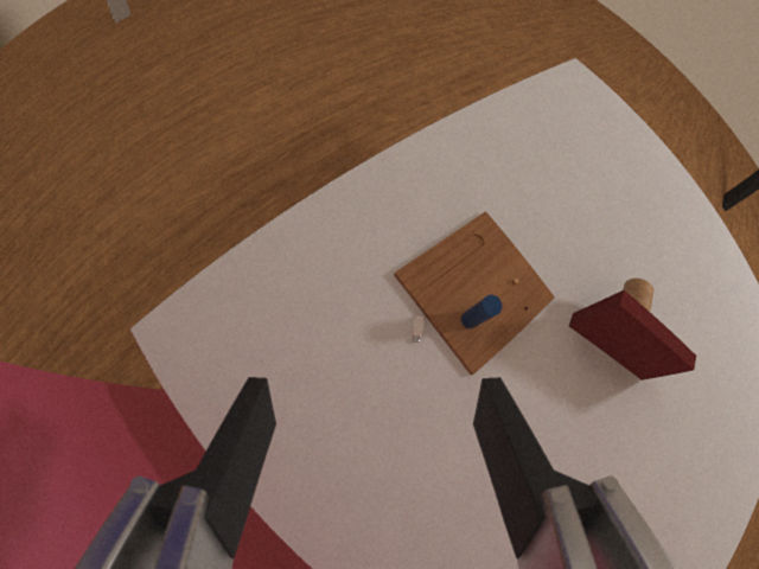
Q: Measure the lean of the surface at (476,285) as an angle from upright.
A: 90 deg.
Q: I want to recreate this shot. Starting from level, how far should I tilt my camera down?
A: 70 deg.
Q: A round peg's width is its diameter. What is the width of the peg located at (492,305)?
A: 2.3 cm.
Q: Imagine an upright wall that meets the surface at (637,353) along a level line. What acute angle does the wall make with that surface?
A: 0 deg.
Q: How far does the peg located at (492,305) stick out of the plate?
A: 6.6 cm.
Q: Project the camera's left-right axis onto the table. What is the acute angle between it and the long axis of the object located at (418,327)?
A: 80 deg.
